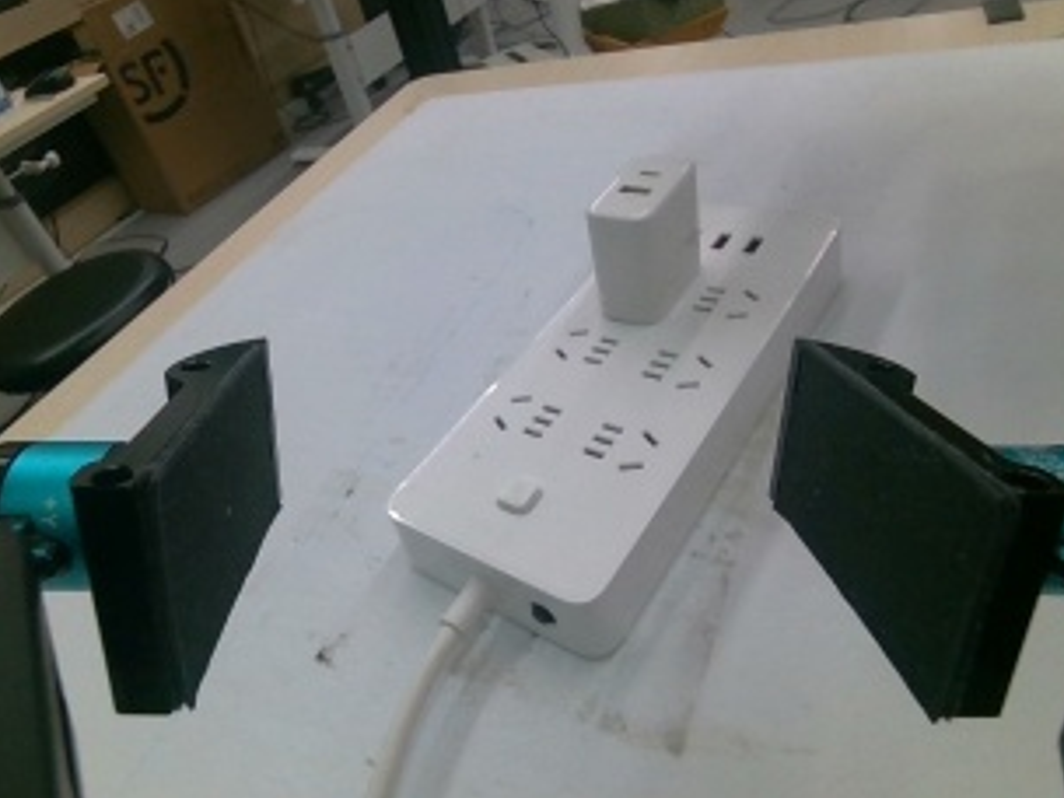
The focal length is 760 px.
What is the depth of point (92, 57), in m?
2.22
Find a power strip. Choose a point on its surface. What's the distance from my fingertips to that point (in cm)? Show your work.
Where the fingertips would meet: at (523, 431), depth ~ 11.4 cm
Power strip: at (554, 498), depth ~ 24.6 cm
Forward = object depth - fingertip depth = 24.6 - 11.4 = 13.2 cm
Right of the fingertips ~ 2.1 cm
Down from the fingertips ~ 3.0 cm
Straight-line distance = sqrt(forward**2 + right**2 + down**2) = sqrt(13.2**2 + 2.1**2 + 3.0**2) = 13.7 cm
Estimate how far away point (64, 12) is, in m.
2.26
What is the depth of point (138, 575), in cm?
7.2
